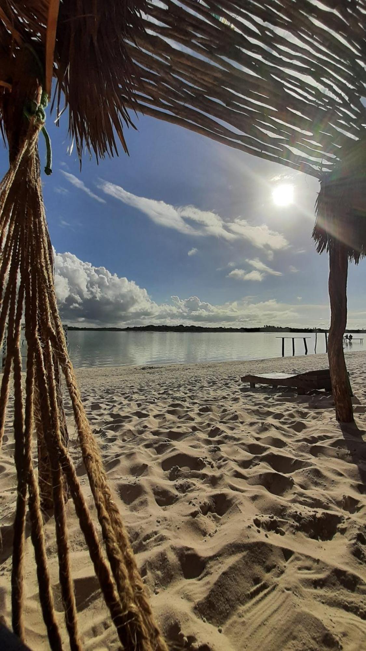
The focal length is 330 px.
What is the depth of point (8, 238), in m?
1.398
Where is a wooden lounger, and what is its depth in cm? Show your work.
Position in the image: (293, 380)
Edge pixels: (241, 379), (331, 382)
Span in the image = sqrt((331 - 241)**2 + (382 - 379)**2) = 90 px
True span ~ 132.8 cm
Distance = focal length * true span / span in the image = 330 * 132.8 / 90 = 486.9 cm
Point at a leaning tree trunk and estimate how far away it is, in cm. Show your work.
Position in the image: (338, 330)
Edge pixels: (335, 240), (340, 421)
Span in the image = sqrt((340 - 335)**2 + (421 - 240)**2) = 181 px
True span ~ 180.7 cm
Distance = focal length * true span / span in the image = 330 * 180.7 / 181 = 329.5 cm
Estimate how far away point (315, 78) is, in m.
2.278
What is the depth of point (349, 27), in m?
2.110
